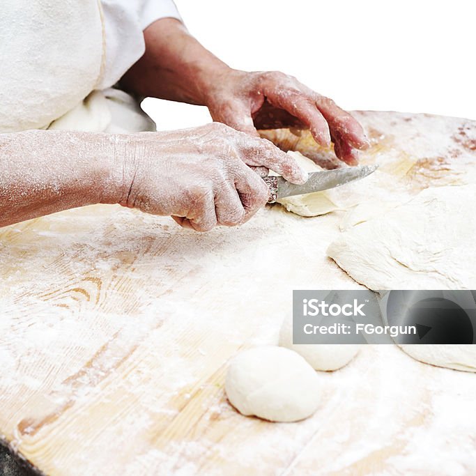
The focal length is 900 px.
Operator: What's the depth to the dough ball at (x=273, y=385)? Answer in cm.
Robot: 70.0 cm
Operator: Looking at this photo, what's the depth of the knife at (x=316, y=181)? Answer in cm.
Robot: 93.1 cm
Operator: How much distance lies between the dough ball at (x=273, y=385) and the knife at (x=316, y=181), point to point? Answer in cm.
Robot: 29.4 cm
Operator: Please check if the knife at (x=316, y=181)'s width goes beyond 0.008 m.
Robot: Yes
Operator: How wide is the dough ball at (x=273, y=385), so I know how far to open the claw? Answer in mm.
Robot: 74 mm
